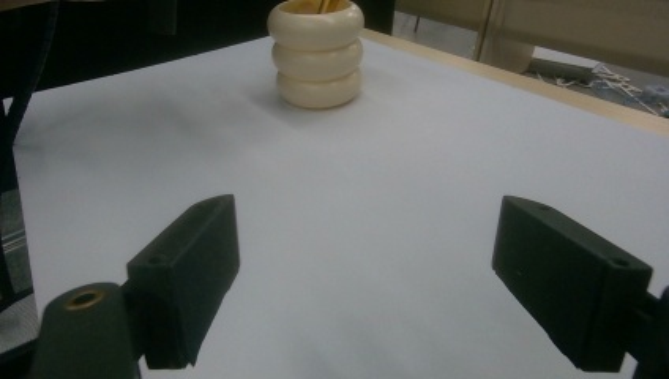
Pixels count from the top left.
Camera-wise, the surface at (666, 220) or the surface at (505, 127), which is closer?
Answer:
the surface at (666, 220)
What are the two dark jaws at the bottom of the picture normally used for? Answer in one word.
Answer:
Gripping
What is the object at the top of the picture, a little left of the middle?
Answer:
A cream ringed cup
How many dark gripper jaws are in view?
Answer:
Two jaws
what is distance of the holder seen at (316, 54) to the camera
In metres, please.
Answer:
0.356 metres
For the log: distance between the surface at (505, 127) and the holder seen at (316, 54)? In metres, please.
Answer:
0.212 metres
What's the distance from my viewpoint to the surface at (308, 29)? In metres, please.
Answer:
0.339 metres
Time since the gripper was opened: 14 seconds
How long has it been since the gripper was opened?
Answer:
It has been 14 seconds since the gripper was opened.
